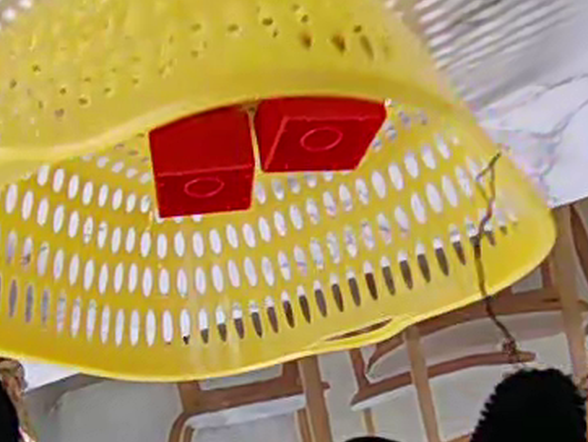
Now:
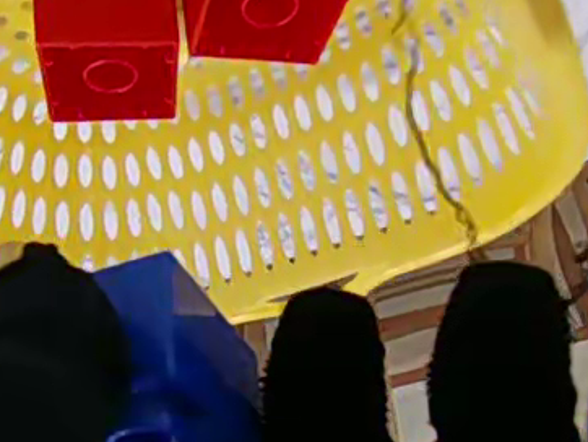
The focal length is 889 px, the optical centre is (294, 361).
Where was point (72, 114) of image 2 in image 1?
[174, 213]
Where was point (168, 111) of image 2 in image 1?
[244, 205]
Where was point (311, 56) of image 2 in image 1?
[351, 165]
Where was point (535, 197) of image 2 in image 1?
[521, 268]
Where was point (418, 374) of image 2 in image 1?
[452, 364]
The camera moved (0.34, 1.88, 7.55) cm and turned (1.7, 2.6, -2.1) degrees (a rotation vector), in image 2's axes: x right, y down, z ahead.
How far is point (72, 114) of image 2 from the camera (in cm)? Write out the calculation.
In image 1: (174, 213)
Lens distortion: small
Without the rotation = (174, 213) rotated by (-1.7, -2.6, 2.1) degrees = (138, 234)
Disparity in y = 234 - 114 = 120 px
Pixels from centre = 234 - 361 = -127 px
Depth = (focal length * move down - pixels from centre * move ahead) / disparity = (889 * 1.88 - (-127) * 7.55) / 120 = (1671.32 - (-958.85)) / 120 = 2630.17 / 120 = 21.9 cm
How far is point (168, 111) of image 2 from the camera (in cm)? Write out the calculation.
In image 1: (244, 205)
Lens distortion: small
Without the rotation = (244, 205) rotated by (-1.7, -2.6, 2.1) degrees = (209, 229)
Disparity in y = 229 - 111 = 118 px
Pixels from centre = 229 - 361 = -132 px
Depth = (focal length * move down - pixels from centre * move ahead) / disparity = (889 * 1.88 - (-132) * 7.55) / 118 = (1671.32 - (-996.6)) / 118 = 2667.92 / 118 = 22.6 cm
